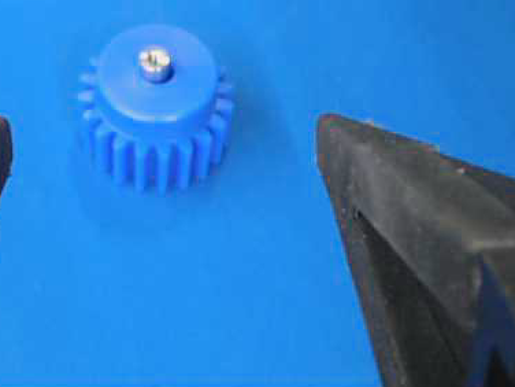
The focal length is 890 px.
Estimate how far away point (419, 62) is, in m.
0.418
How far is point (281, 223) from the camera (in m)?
0.365
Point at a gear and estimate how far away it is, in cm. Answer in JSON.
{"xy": [156, 113], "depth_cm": 34.2}
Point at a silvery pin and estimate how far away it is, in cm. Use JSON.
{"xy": [152, 62], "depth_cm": 35.4}
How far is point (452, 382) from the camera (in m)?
0.115
